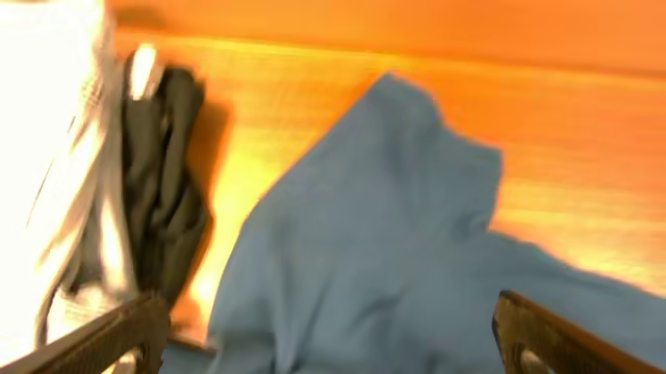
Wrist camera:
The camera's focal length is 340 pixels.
Looking at point 81,141 and point 407,304, the camera sits closer to point 81,141.
Point 338,354 is at a depth of 0.277 m.
The 3D distance between point 407,304 and point 634,89 comes to 0.346 m.
Point 634,89 lies at roughly 0.366 m from the camera.
The distance from the camera to point 536,102 is 0.355 m.
The Euclidean distance from point 536,102 to point 81,141 measures 0.417 m.
The distance between the lens and point 513,30 is 0.324 m.
In camera coordinates, point 426,174 has a depth of 0.326 m.
